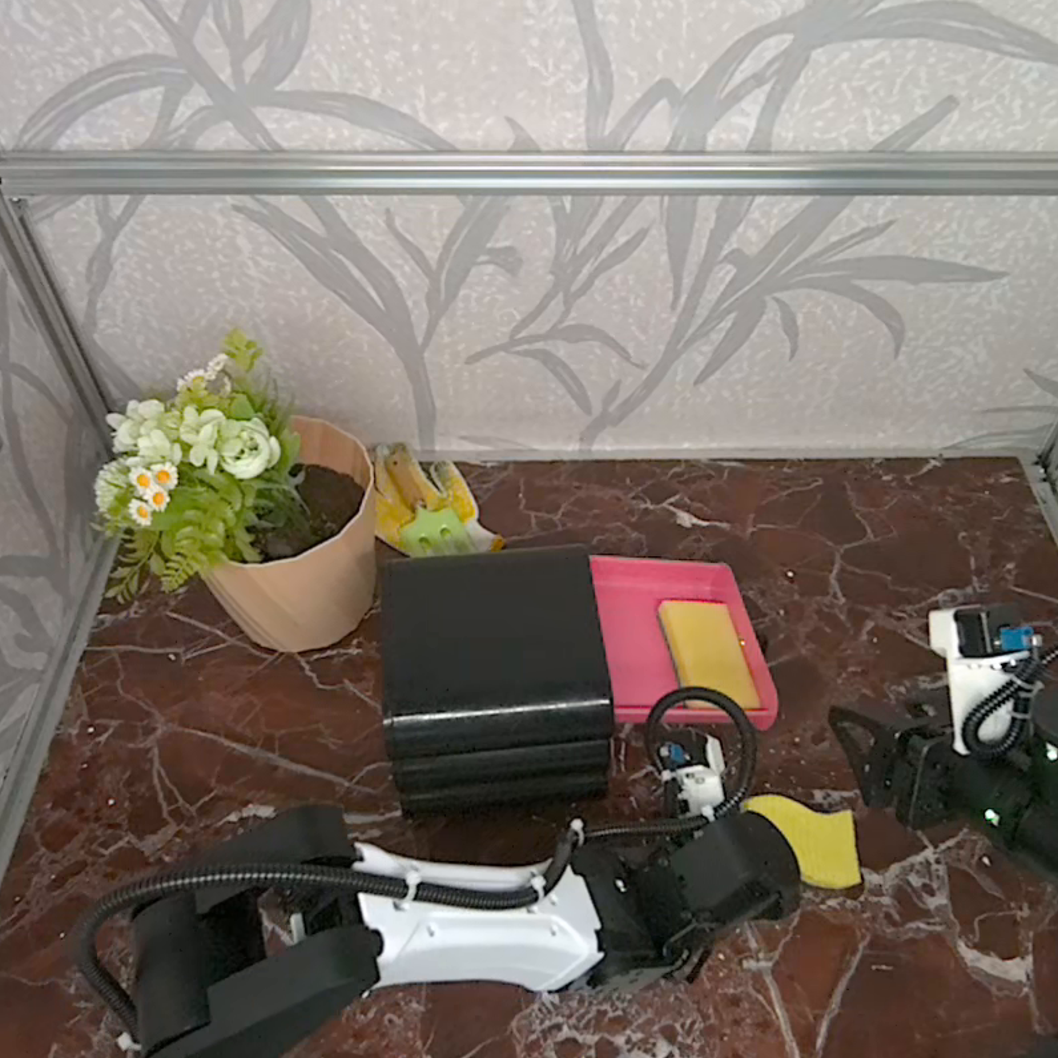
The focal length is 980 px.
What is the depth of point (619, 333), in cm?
114.1
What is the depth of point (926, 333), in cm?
114.2
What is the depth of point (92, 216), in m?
1.01
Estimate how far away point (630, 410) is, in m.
1.22
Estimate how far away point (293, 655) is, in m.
1.05
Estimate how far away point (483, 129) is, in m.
0.95
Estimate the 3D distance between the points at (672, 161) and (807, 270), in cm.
20.3
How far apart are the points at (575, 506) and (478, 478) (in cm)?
12.7
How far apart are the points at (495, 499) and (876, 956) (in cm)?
63.8
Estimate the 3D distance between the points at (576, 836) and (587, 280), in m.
0.65
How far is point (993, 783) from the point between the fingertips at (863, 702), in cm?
13.1
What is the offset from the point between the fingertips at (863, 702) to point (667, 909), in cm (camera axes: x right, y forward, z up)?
-15.4, -8.6, -12.0
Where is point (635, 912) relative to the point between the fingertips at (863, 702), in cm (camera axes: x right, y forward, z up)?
-17.5, -9.5, -11.8
